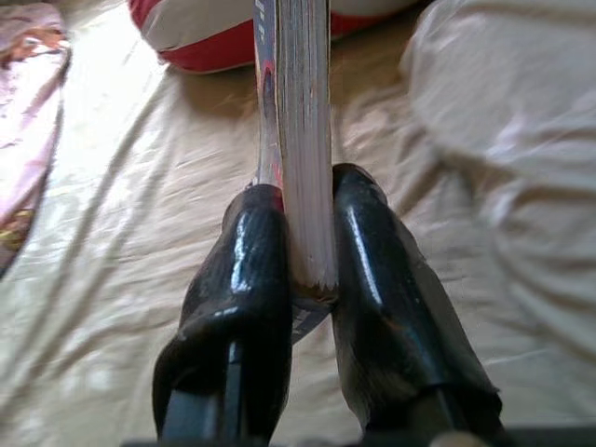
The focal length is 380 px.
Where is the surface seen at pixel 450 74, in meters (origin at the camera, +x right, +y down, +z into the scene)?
(0.168, -0.160, 0.402)

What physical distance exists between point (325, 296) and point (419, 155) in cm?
41.9

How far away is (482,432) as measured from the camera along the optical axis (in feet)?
0.197

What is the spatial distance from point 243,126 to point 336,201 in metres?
0.548

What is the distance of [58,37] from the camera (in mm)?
958

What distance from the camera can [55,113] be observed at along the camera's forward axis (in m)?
0.782

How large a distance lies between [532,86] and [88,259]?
581mm

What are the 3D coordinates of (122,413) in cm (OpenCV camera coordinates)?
(-18.7, 20.7, 40.3)

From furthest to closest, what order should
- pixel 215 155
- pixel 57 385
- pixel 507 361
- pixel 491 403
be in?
pixel 215 155 > pixel 57 385 > pixel 507 361 > pixel 491 403

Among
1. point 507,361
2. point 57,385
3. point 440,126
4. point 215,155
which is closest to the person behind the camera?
point 507,361

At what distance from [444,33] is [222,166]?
340 millimetres

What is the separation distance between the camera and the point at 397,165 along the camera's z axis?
0.456 m

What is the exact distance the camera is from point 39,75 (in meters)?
0.828

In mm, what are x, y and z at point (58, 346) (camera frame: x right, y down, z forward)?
(-302, 160, 475)

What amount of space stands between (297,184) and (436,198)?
37.8 centimetres

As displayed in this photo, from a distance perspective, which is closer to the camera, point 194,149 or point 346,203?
point 346,203

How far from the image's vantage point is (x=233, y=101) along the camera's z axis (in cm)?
63.5

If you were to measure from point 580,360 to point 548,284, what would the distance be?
5.3cm

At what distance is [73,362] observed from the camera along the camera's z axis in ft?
1.499

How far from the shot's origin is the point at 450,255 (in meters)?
0.375

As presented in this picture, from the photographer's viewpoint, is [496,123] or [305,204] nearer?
[305,204]

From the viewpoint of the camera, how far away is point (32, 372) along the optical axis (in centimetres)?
46.6
